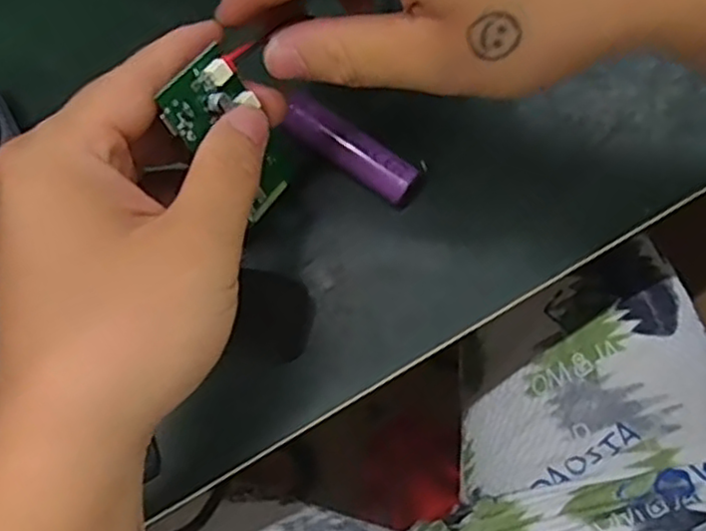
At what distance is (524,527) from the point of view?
438 mm

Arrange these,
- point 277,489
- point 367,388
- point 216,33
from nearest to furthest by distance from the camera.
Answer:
1. point 216,33
2. point 367,388
3. point 277,489

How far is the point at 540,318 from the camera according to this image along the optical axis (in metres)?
0.499

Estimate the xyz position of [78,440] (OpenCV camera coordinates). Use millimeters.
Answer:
(-71, 45, 181)

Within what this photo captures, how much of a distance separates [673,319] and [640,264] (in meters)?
0.045

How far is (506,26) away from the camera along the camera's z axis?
18.8 centimetres

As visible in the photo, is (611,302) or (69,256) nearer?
(69,256)

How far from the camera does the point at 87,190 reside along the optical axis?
18.8 centimetres

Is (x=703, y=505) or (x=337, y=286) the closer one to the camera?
(x=337, y=286)

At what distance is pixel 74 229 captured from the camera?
187 mm

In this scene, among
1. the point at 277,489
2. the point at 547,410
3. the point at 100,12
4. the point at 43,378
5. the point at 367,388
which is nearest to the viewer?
the point at 43,378

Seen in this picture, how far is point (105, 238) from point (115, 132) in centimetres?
3.3

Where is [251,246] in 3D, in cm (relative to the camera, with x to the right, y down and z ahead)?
(-4.4, -0.9, 30.5)

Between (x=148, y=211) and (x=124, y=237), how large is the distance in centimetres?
1.6

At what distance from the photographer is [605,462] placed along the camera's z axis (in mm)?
439

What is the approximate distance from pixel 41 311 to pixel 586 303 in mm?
389

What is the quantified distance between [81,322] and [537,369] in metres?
0.372

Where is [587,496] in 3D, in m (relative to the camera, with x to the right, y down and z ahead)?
(0.148, 0.146, 0.439)

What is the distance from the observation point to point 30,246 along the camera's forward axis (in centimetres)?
18.7

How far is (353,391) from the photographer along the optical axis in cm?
30.3

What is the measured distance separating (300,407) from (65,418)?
0.444 ft

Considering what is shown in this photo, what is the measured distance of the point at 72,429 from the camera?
0.594ft

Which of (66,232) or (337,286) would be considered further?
(337,286)
